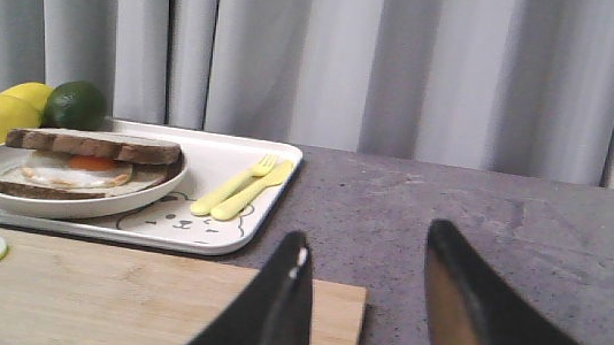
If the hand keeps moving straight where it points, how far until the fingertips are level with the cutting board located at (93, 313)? 209 mm
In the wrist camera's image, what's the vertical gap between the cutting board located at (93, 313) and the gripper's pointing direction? down 186 mm
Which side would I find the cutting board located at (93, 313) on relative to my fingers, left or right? left
